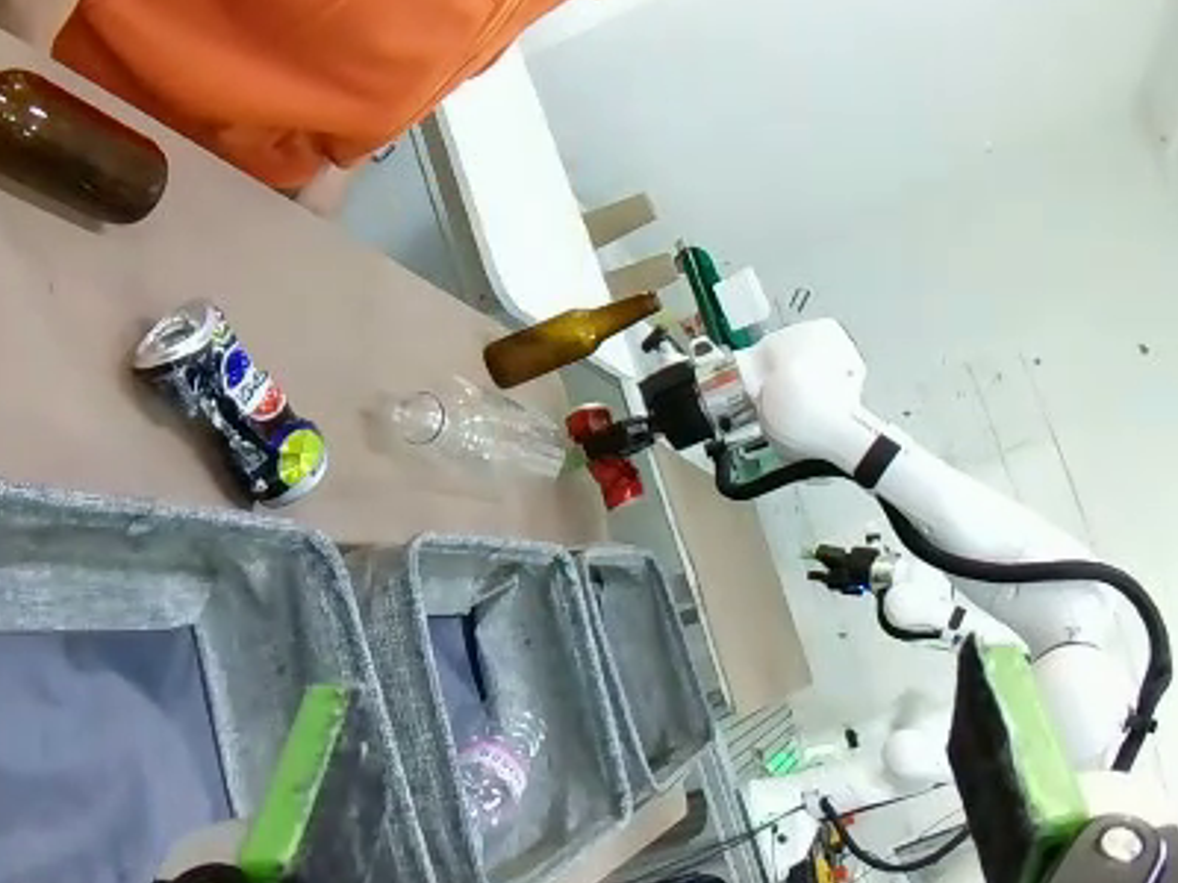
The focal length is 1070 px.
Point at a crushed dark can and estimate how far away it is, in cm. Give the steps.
Position in the image: (192, 357)
Endpoints: (158, 321), (310, 489)
Size in the image = √((310 − 158)² + (489 − 321)²) = 227 px
Real size ≈ 13.2 cm
Depth = focal length × real size / size in the image = 1070 × 13.2 / 227 = 62.2 cm
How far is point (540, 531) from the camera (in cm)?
108.3
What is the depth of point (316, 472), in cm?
62.7
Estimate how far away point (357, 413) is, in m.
0.82
